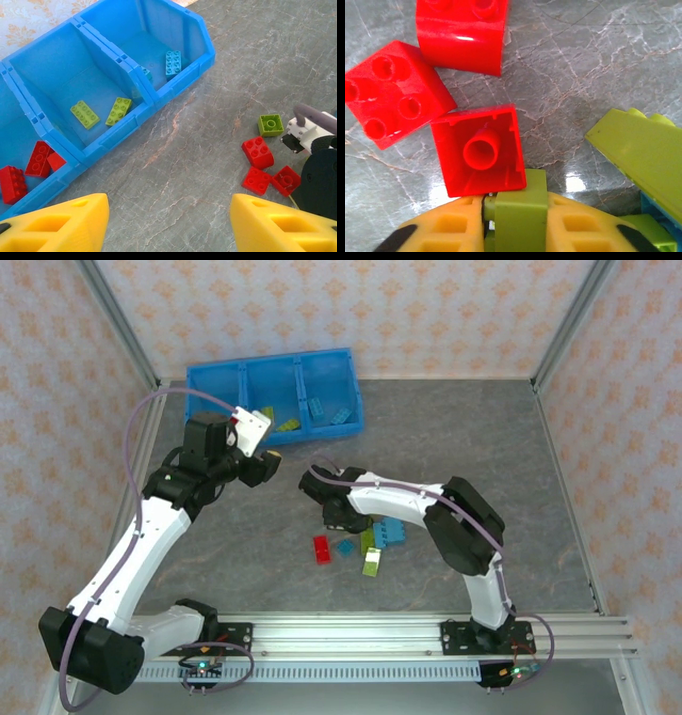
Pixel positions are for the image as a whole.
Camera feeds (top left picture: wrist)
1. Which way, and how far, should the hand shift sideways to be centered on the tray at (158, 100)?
Left: 1.9 centimetres
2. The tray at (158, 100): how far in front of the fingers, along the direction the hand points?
27.1 centimetres
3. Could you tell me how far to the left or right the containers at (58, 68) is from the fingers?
Left: 23.4 centimetres
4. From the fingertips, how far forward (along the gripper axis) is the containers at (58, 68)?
37.0 centimetres
